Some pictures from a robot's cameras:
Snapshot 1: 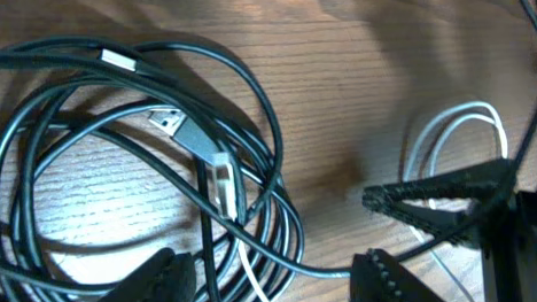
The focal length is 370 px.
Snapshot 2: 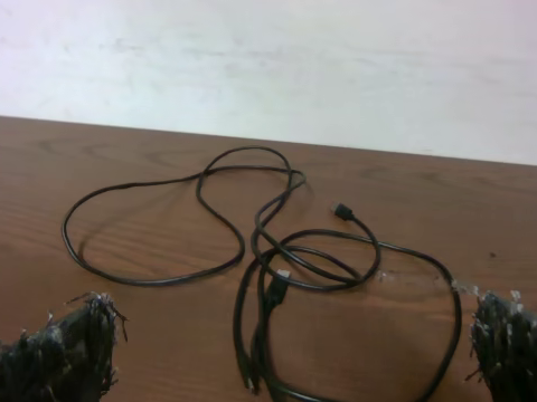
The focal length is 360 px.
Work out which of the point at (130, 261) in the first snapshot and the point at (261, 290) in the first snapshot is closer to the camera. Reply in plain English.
The point at (130, 261) in the first snapshot.
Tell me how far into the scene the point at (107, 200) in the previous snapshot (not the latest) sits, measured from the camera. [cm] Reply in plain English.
I'd say 16.1 cm.
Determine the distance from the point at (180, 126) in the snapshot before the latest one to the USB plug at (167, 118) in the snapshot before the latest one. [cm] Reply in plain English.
Straight line: 0.8 cm.
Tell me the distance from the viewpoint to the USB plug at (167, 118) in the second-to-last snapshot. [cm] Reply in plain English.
Close to 16.2 cm.
